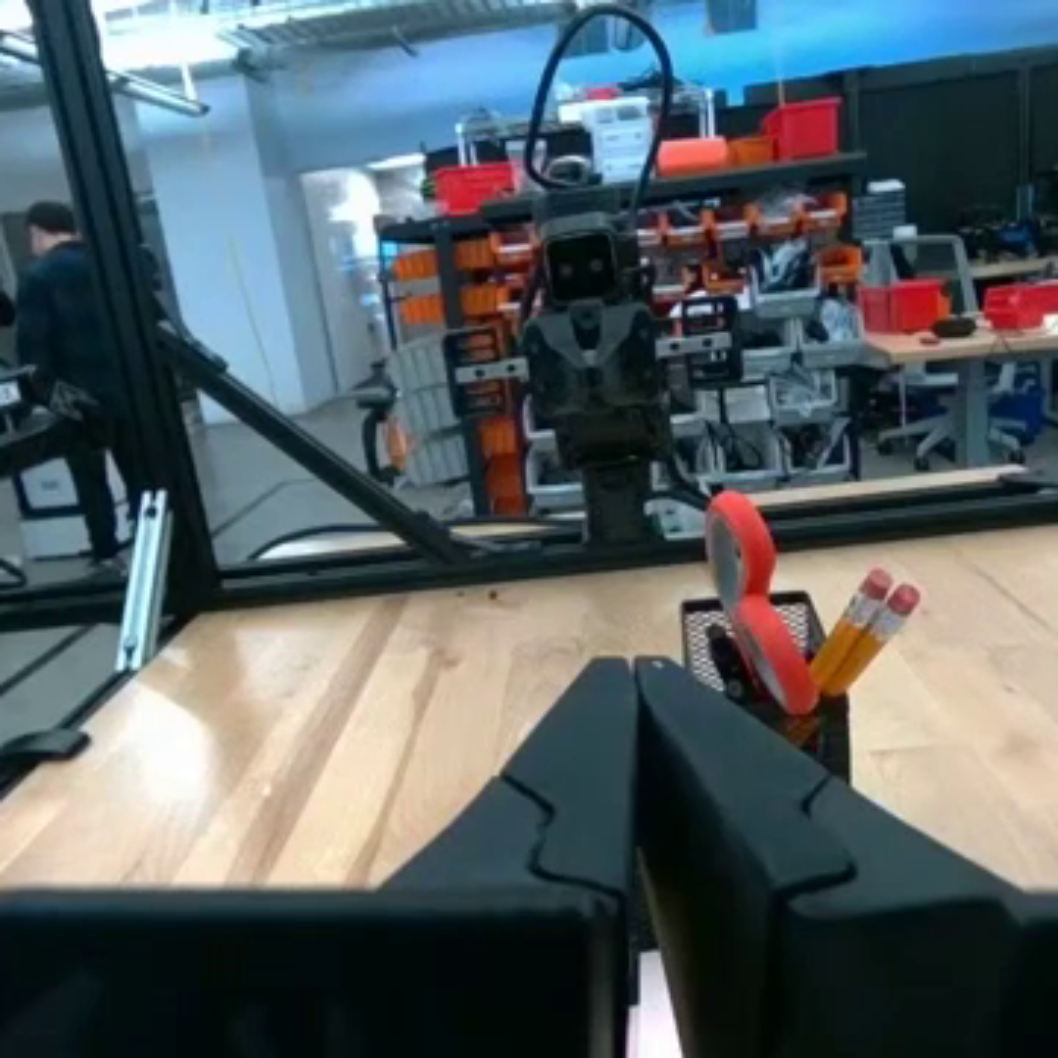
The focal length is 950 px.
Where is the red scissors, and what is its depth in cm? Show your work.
Position in the image: (742, 553)
Opposite edges: (723, 495), (789, 711)
Apparent span = sqrt((789 - 723)**2 + (711 - 495)**2) = 226 px
True span ~ 7.0 cm
Depth = focal length * true span / apparent span = 950 * 7.0 / 226 = 29.4 cm
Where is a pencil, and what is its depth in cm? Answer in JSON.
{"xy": [877, 583], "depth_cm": 27.2}
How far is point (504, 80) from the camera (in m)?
4.469
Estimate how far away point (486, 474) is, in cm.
238.4
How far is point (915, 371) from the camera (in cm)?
241.5
